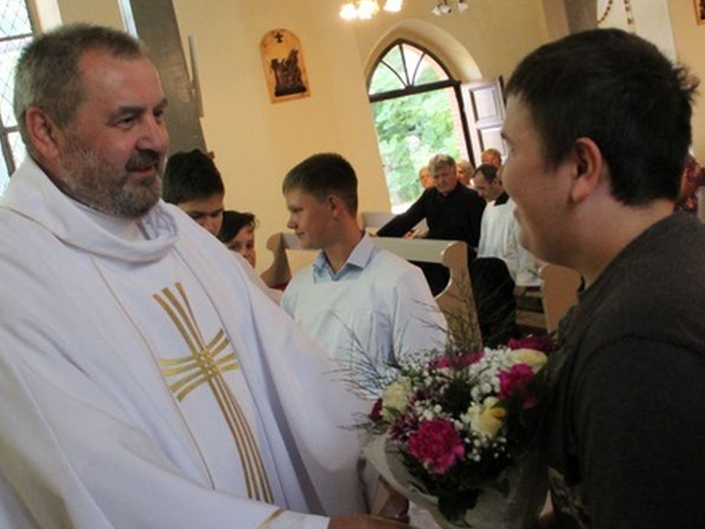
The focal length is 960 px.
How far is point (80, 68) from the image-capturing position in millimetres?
2004

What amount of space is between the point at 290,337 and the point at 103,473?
0.67 m

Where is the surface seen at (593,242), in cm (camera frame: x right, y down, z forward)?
(31, -3, 122)

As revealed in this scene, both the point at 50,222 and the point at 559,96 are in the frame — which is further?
the point at 50,222

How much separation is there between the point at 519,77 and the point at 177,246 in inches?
46.6

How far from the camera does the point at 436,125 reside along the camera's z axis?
1657 centimetres

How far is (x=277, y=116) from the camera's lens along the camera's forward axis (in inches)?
496

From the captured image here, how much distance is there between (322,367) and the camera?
2.24m

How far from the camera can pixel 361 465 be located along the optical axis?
2133 millimetres

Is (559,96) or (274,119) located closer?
(559,96)

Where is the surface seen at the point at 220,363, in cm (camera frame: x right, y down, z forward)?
(-28, 21, 210)

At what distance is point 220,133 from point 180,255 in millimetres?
10244

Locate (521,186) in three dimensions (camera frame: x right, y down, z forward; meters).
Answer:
(0.22, -0.10, 1.23)

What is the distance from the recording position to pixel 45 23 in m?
12.5

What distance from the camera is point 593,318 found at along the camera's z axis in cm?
114

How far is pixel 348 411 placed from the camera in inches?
87.2

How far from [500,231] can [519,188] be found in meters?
6.52

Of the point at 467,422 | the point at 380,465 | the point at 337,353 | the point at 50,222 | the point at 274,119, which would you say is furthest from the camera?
the point at 274,119

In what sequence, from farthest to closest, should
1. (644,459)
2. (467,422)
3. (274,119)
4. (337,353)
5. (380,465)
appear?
(274,119) > (337,353) > (380,465) > (467,422) > (644,459)

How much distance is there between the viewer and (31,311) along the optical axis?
180cm

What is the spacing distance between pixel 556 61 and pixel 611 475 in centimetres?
50

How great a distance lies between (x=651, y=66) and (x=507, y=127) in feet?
0.64

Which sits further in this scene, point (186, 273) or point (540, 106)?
point (186, 273)
